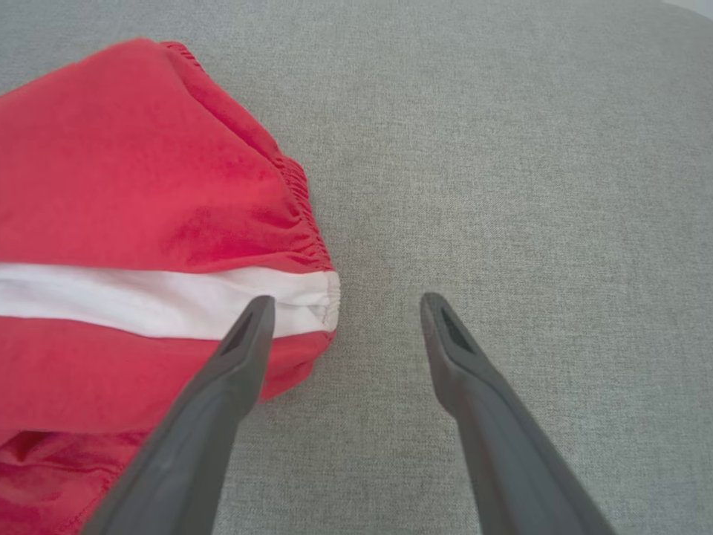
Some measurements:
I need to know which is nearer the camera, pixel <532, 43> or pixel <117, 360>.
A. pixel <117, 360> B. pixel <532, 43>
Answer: A.
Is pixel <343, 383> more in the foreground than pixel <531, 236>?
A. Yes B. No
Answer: A.
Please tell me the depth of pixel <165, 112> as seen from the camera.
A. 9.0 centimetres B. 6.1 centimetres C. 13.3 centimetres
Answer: C.
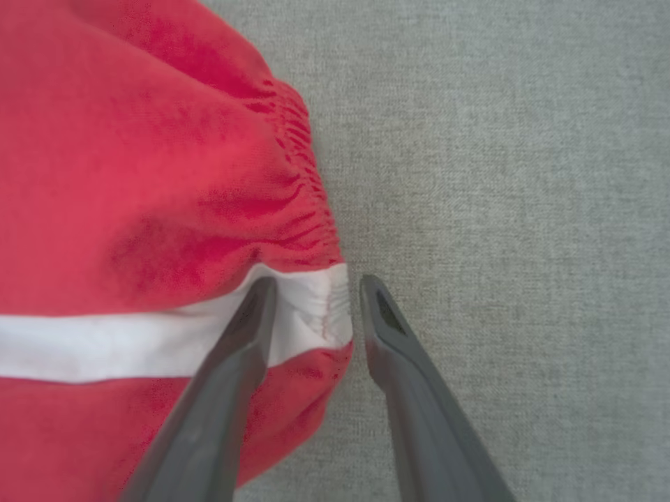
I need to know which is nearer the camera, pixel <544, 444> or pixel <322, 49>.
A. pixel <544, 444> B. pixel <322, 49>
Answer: A.
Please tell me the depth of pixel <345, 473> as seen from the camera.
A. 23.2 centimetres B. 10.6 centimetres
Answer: B.
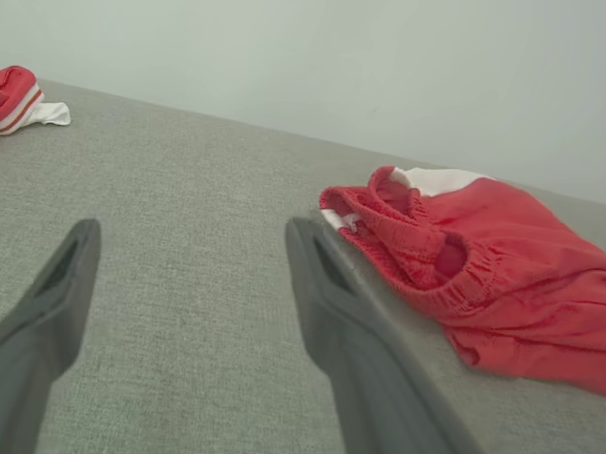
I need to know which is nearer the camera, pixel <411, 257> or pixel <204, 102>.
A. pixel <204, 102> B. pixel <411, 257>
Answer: B.
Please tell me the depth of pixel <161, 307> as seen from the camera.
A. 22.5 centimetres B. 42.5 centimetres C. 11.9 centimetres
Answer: A.
